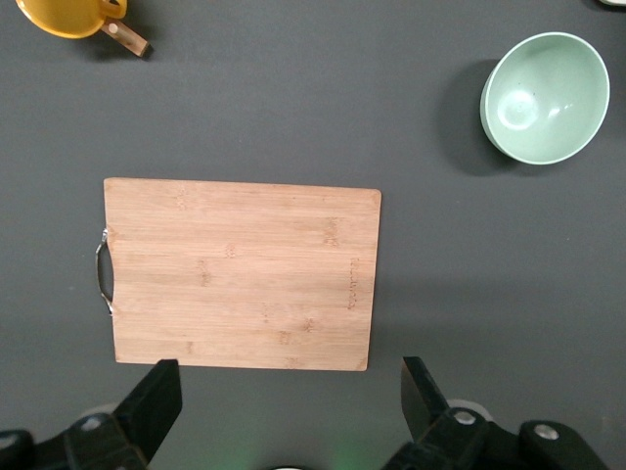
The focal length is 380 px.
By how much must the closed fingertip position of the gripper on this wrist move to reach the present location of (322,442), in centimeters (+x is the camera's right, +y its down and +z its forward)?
(1.9, 22.6, 37.1)

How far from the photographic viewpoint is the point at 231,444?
1.746 ft

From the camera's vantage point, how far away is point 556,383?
1.729ft

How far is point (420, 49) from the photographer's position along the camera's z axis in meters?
0.440

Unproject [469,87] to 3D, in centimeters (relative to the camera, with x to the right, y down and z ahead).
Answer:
(18.4, -18.1, 44.9)

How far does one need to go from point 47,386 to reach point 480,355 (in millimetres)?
590

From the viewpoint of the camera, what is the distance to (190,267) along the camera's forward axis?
0.470m

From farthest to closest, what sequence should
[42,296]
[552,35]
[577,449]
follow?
[42,296], [552,35], [577,449]

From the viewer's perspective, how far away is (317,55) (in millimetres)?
437

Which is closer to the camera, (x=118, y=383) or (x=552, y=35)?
(x=552, y=35)

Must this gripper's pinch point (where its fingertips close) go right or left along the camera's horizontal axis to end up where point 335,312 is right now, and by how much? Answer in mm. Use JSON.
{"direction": "right", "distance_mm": 36}

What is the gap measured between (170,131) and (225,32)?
13.0cm

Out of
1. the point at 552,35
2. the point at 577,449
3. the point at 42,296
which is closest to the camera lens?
the point at 577,449

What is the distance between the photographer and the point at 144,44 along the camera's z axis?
1.365 feet

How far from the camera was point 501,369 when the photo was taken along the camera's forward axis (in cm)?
52.1

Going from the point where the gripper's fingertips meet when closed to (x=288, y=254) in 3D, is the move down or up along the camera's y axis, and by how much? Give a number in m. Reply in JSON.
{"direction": "up", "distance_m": 0.044}

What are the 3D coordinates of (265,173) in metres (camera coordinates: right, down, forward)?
(-0.061, -0.079, 0.462)

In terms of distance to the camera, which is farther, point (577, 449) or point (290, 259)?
point (290, 259)

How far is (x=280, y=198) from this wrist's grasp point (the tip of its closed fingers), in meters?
0.314

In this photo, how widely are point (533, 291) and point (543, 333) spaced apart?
6.4cm

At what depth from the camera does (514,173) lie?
0.470 m

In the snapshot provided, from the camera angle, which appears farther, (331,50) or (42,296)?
(42,296)

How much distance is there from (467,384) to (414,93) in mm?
393

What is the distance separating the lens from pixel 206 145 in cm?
45.4

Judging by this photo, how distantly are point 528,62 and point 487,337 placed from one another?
0.344 m

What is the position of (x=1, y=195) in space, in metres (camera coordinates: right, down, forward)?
(-0.383, -0.053, 0.458)

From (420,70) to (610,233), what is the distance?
0.326 meters
